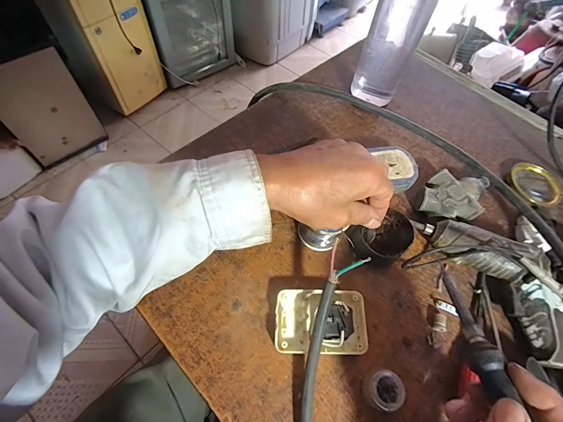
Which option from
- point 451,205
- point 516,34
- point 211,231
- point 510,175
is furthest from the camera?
point 516,34

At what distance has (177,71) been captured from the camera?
5.354ft

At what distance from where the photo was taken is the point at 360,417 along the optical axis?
0.279m

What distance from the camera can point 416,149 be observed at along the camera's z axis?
0.439 metres

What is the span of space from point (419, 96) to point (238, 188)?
1.298ft

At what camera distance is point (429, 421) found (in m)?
0.280

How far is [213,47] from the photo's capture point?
1.672 metres

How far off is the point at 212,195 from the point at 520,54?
6.434 feet

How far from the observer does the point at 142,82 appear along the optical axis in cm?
138.6

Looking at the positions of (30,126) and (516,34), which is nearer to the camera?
(30,126)

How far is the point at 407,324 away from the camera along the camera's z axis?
0.321 meters

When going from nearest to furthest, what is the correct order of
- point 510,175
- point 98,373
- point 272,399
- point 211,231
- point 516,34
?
point 211,231 < point 272,399 < point 510,175 < point 98,373 < point 516,34

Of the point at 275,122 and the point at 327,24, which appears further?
the point at 327,24

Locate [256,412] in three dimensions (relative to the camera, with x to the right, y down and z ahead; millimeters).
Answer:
(-23, 181, 275)

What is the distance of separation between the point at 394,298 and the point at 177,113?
149.4 centimetres

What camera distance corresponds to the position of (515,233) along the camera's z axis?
1.232 feet

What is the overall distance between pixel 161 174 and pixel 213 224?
59 mm

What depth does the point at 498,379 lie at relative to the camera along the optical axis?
19.5cm

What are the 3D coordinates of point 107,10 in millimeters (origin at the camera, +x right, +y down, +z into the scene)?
(-622, -718, 1093)

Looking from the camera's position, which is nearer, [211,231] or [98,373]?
[211,231]

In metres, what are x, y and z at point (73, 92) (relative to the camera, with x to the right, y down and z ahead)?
(-0.779, -0.443, 1.147)

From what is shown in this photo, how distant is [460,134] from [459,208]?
0.536 feet

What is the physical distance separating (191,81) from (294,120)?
1375 mm
